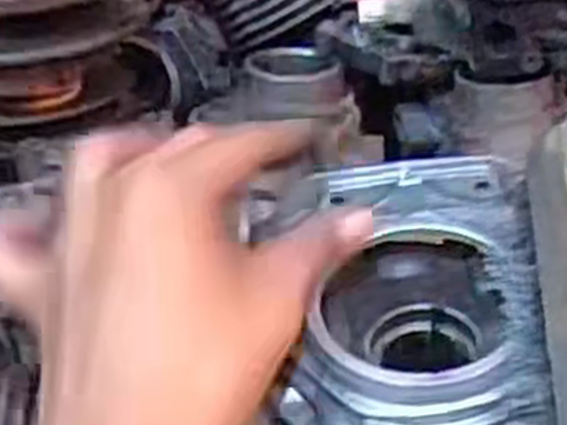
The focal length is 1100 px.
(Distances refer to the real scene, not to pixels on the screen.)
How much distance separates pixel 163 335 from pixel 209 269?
0.087 ft

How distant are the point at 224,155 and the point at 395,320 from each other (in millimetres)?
106

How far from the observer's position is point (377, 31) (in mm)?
763

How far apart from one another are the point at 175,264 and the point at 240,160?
0.047 meters

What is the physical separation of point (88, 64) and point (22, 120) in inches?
2.29

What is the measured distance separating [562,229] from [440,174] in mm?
84

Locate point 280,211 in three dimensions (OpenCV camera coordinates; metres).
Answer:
(-0.001, 0.000, 0.425)

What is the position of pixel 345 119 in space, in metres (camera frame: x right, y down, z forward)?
(0.039, -0.058, 0.691)

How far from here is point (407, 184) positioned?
1.413ft

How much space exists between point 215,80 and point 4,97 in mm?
189

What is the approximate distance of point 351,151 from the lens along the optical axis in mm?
681

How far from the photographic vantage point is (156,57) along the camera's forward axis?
78.4 cm

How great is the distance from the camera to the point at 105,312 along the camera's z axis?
0.343 m

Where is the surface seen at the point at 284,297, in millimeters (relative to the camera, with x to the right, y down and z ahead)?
(1, 28, 365)

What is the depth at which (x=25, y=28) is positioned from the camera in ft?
2.249

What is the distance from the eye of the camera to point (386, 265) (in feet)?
1.497

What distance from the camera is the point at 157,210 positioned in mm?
353

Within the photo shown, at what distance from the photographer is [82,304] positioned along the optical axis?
1.133ft
